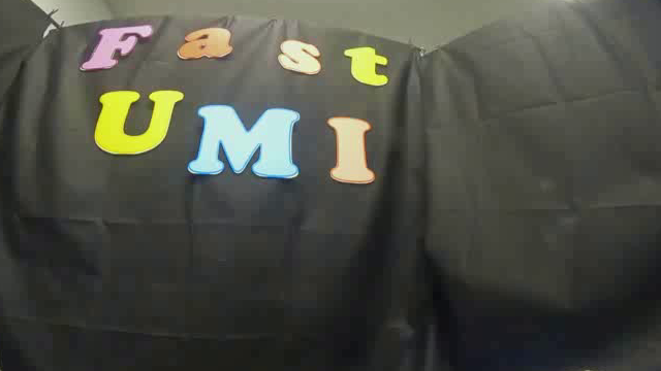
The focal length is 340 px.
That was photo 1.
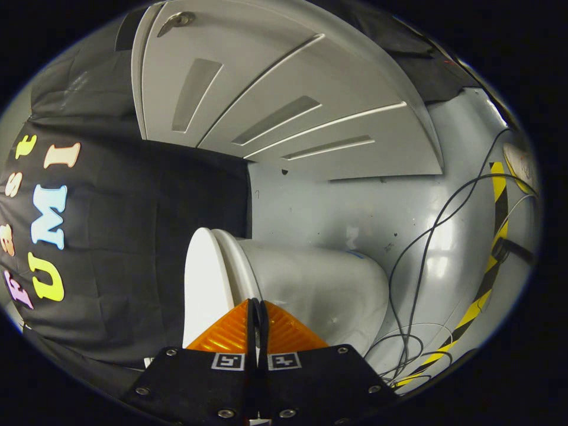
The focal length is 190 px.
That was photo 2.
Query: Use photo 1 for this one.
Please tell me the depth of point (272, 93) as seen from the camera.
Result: About 1264 mm
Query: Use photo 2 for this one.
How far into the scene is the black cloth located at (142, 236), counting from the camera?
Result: About 759 mm
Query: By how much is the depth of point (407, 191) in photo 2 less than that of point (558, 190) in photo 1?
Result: 377 mm
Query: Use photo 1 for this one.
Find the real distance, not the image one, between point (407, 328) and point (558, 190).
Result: About 734 mm
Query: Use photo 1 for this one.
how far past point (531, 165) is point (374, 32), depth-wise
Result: About 716 mm
